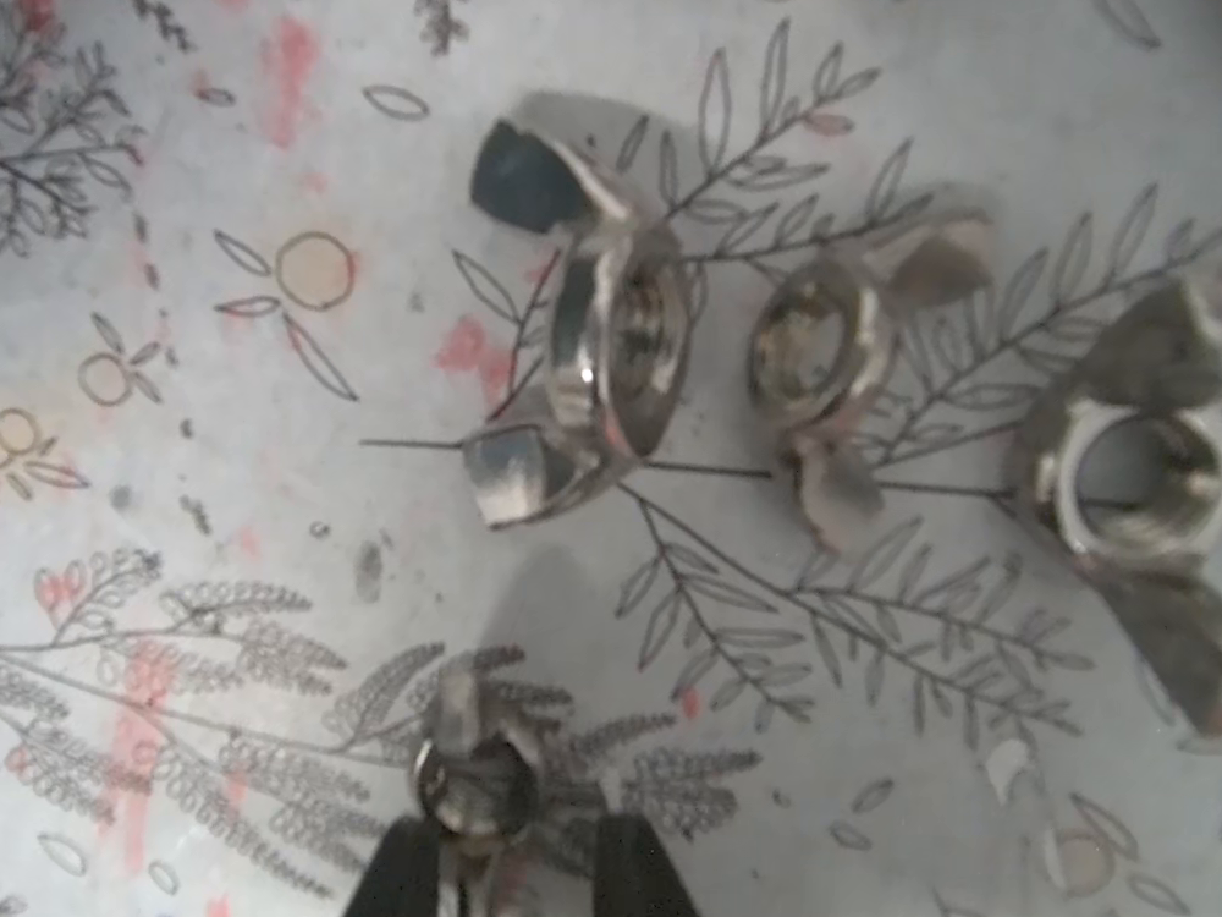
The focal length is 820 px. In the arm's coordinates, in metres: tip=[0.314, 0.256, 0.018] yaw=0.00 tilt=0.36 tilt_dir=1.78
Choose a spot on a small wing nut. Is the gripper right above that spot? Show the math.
Small wing nut: at (479, 794)
Going straight down, the gripper lands at: (522, 853)
Gap right in the image ≈ -0.005 m
Gap up in the image ≈ 0.007 m
Image right, in the arm's axes = (cos(yaw), sin(yaw)) = (cos(0.00), sin(0.00)) = (1.000, 0.000)
Image up, in the arm's axes = (-sin(yaw), cos(yaw)) = (0.000, 1.000)
Move = gap right · image right + gap up · image up = -0.005 · (1.000, 0.000) + 0.007 · (0.000, 1.000) = (-0.005, 0.007) m
Target = tip + move = (0.314, 0.256) + (-0.005, 0.007) = (0.309, 0.263) m
Length of the move = √((-0.005)² + 0.007²) = 0.009 m
Lined up (within 0.02 m)? 0.009 < 0.02, so yes
